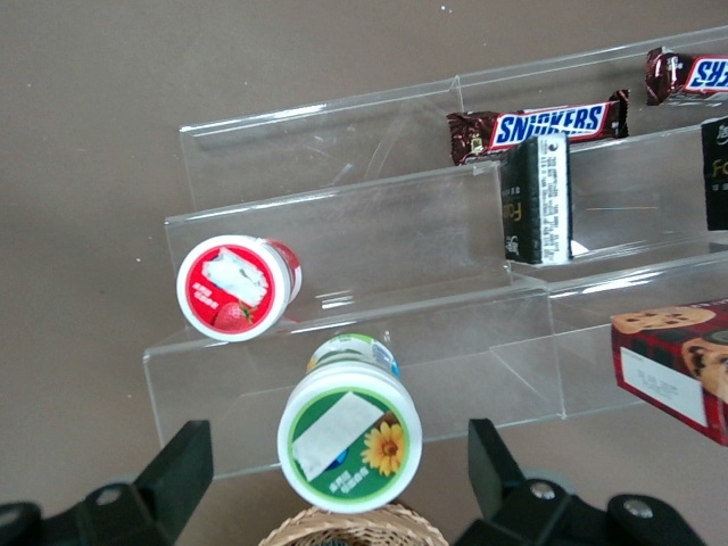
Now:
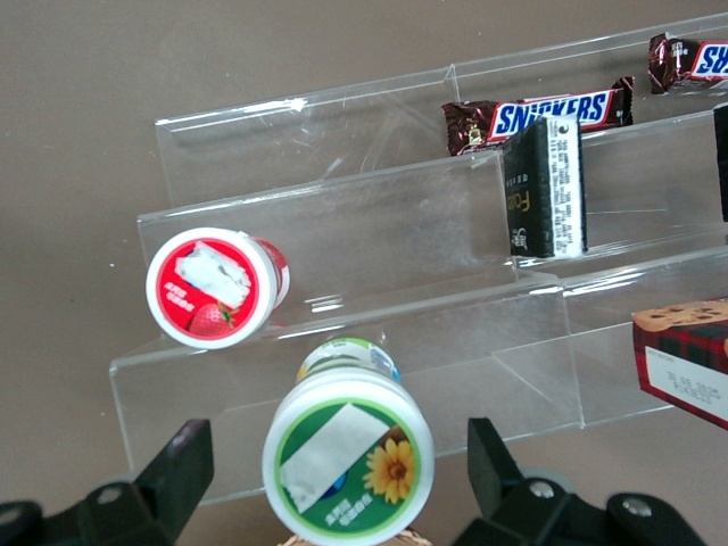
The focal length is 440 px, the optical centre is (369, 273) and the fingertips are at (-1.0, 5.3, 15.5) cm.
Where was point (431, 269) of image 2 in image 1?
[432, 270]
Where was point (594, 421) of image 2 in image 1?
[574, 413]
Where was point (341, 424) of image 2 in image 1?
[344, 409]
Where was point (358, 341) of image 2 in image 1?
[362, 337]
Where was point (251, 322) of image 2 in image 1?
[268, 319]
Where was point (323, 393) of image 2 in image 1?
[328, 382]
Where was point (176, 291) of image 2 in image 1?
[203, 291]
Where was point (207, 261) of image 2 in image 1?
[230, 264]
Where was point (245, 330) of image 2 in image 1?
[262, 325]
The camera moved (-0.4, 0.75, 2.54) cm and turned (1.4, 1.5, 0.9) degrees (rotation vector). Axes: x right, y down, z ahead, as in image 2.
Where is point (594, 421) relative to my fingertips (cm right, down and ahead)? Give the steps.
In image 1: (574, 413)
Lens distortion: small
With the camera's turn undone = (574, 413) rotated by (-1.4, -1.5, -0.9) degrees = (564, 420)
Disparity in x = 564 - 594 = -30 px
Pixels from centre = 564 - 369 = 195 px
Depth = (focal length * move right - pixels from centre * move ahead) / disparity = (440 * (-0.4) - 195 * 2.54) / (-30) = (-176 - 495.3) / (-30) = -671.3 / (-30) = 22.4 cm
Right of the camera: about 11.6 cm
Down from the camera: about 7.6 cm
From the fingertips = (right, down, depth) - fingertips = (11.6, 7.6, 22.4) - (-1.0, 5.3, 15.5) = (12.6, 2.3, 6.9) cm
Would closing now pinch that exact spot? no
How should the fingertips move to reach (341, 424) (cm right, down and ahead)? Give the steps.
In image 1: (344, 409)
Lens distortion: small
With the camera's turn undone = (344, 409) rotated by (-1.4, -1.5, -0.9) degrees = (334, 422)
Disparity in x = 334 - 341 = -7 px, too small to triangulate
Estimated depth: about 13.4 cm
Right of the camera = (x - centre x) * depth / focal length = (341 - 369) * 13.4 / 440 = -0.9 cm
Down from the camera = (y - centre y) * depth / focal length = (424 - 273) * 13.4 / 440 = 4.6 cm
From the fingertips = (right, down, depth) - fingertips = (-0.9, 4.6, 13.4) - (-1.0, 5.3, 15.5) = (0.1, -0.7, -2.1) cm
Would closing now pinch that exact spot? yes
